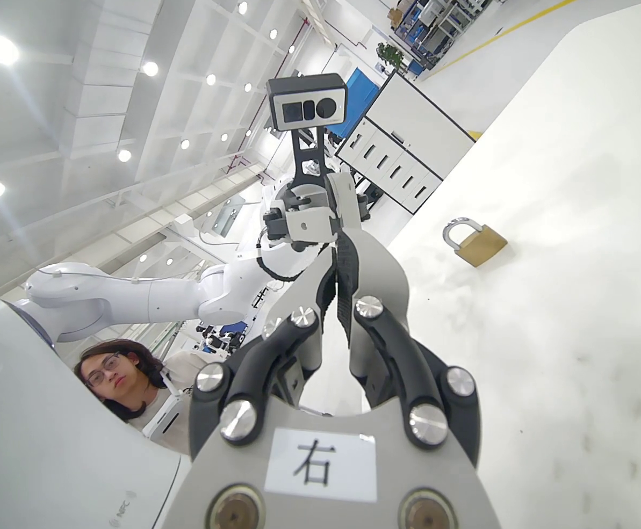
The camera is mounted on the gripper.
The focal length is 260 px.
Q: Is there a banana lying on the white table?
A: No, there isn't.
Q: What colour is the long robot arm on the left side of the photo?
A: The robot arm on the left is white.
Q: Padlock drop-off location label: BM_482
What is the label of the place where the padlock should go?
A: BM_482
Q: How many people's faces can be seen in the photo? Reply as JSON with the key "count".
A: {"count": 1}
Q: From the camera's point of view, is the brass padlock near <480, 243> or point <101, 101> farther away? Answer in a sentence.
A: Between point <101, 101> and the brass padlock near <480, 243>, the more distant from the lens is point <101, 101>.
